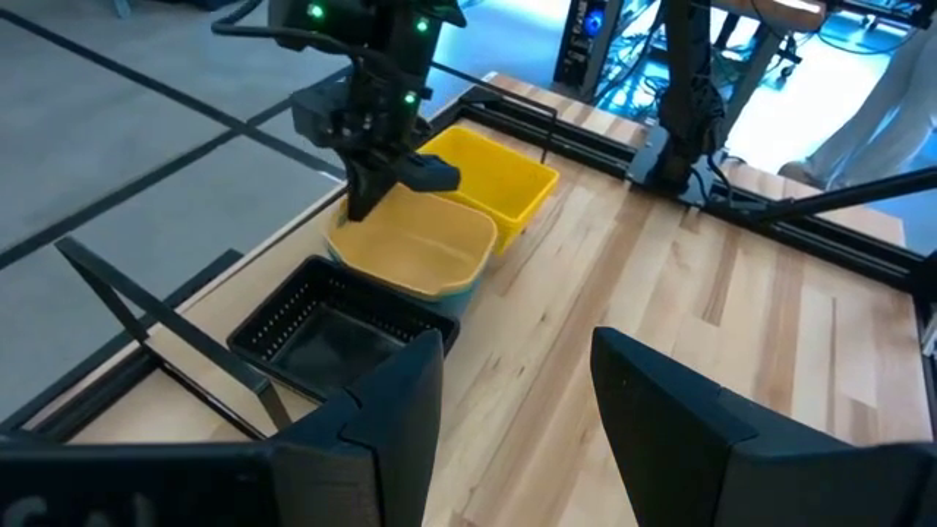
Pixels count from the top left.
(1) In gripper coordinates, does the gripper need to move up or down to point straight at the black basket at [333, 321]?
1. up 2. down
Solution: 2.
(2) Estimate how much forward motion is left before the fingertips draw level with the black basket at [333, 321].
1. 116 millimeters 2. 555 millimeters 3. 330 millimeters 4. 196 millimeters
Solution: 3.
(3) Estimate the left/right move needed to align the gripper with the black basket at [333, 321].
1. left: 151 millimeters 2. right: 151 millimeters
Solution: 1.
